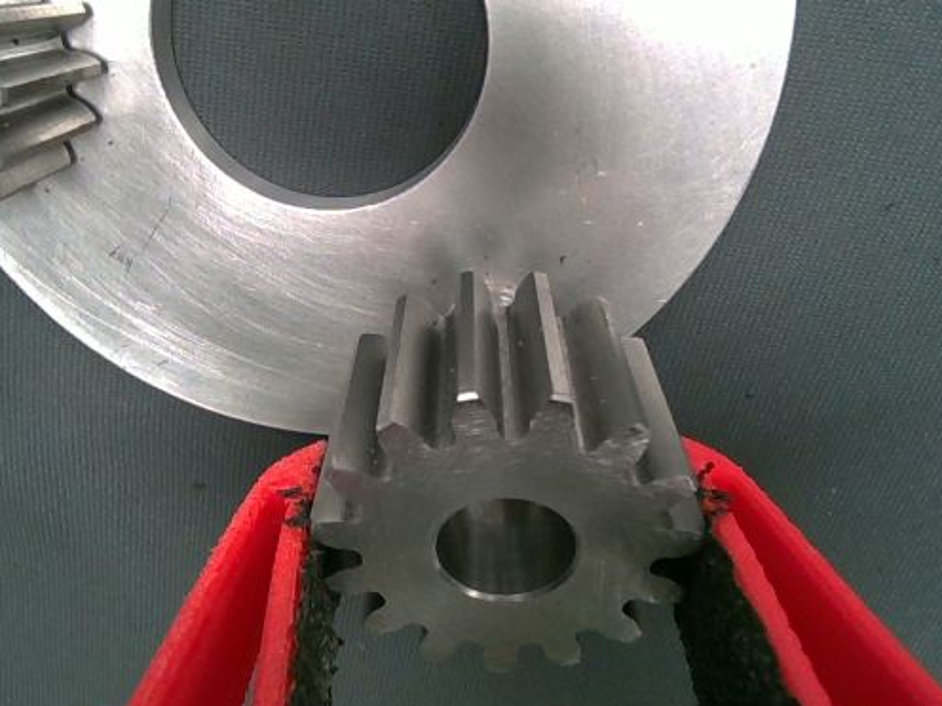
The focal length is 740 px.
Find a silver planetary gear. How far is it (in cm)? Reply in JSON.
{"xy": [506, 483], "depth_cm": 7.4}
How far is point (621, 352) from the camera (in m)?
0.082
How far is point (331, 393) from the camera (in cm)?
13.4
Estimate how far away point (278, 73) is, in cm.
11.7
